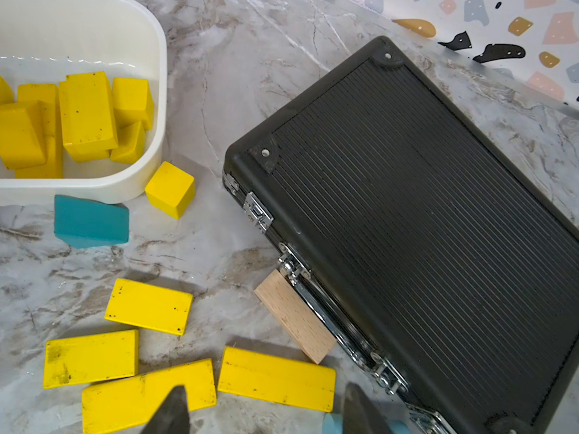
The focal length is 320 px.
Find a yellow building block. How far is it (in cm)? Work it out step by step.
Pixel: (262, 377)
Endpoints: (221, 368), (334, 390)
Apparent size = sqrt((334 - 221)^2 + (390 - 368)^2) = 115 px
Physical size ≈ 9.0 cm
Depth = focal length * physical size / apparent size = 320 * 9.0 / 115 = 25.0 cm
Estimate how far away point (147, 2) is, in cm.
34.8
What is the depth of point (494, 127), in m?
0.39
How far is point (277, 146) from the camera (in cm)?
25.4
